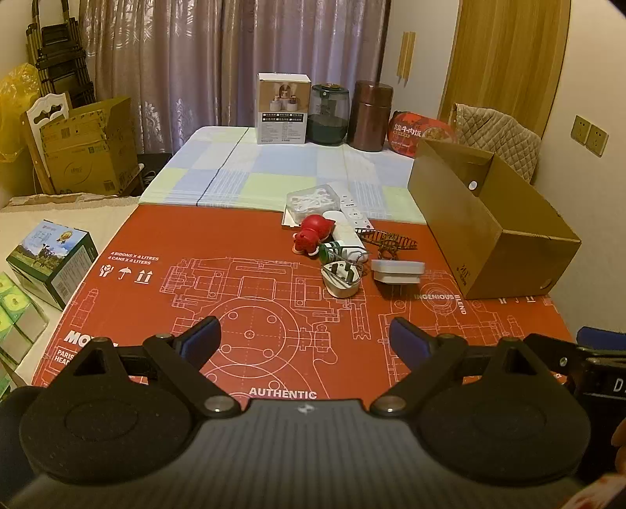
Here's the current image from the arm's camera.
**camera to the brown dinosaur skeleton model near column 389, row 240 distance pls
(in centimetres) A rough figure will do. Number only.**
48

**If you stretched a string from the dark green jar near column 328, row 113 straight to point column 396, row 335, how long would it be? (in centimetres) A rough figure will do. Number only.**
70

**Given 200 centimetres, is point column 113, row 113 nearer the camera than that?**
yes

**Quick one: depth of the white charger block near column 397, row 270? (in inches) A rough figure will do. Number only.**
14

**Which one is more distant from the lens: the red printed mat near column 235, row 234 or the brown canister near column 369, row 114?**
brown canister

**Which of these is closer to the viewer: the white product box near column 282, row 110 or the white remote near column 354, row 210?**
white remote

